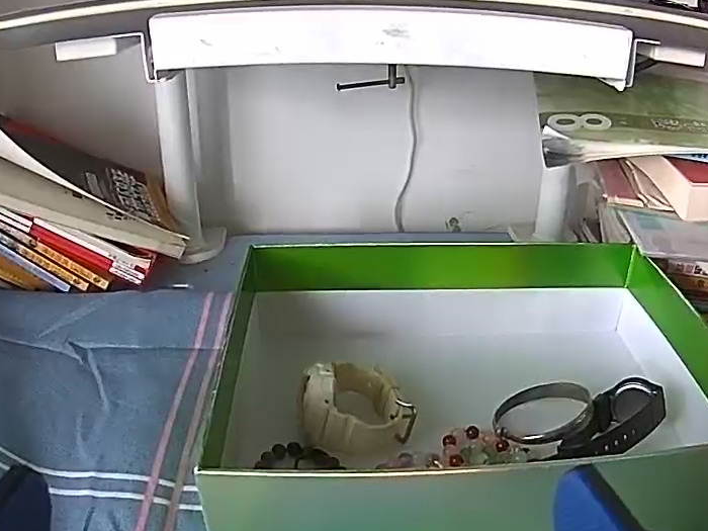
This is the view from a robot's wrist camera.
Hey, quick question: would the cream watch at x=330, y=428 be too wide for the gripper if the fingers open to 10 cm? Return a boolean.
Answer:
false
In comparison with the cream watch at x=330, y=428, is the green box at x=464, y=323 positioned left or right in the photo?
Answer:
right
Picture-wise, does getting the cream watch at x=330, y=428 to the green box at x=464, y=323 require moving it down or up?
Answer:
up
